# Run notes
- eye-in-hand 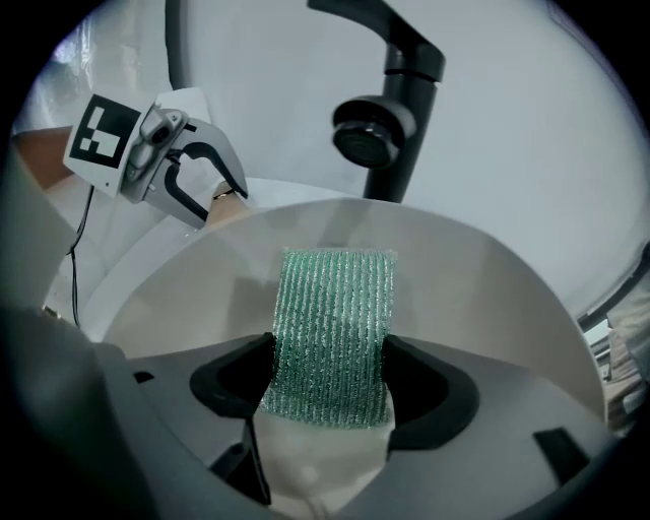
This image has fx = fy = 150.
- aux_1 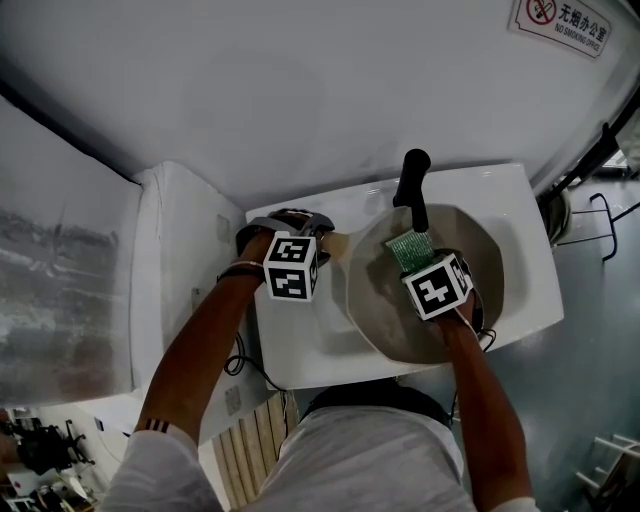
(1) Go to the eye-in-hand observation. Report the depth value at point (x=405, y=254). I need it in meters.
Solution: around 0.116 meters
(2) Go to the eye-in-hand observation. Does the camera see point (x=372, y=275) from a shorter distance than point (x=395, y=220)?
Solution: yes
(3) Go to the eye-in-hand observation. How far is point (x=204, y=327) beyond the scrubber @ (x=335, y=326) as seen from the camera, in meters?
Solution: around 0.024 meters
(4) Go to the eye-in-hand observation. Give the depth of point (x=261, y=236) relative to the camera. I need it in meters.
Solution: around 0.142 meters
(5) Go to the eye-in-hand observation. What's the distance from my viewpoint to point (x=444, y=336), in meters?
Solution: around 0.089 meters
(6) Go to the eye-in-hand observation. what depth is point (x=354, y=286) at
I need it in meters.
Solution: around 0.096 meters
